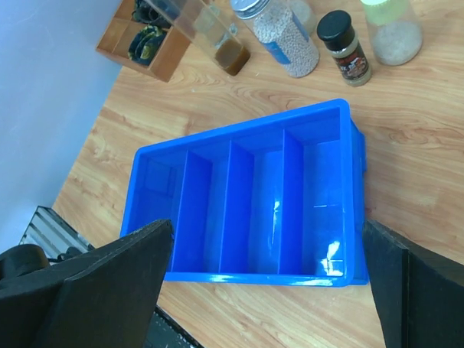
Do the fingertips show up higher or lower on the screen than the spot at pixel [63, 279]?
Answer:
higher
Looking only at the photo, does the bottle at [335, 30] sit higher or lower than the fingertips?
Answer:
higher
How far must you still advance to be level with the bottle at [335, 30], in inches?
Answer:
11.2 inches
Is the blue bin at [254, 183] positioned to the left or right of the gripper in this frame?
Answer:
left
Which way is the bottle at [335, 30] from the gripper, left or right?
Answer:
right
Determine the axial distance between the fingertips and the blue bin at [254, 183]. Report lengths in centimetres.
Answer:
23.3 centimetres
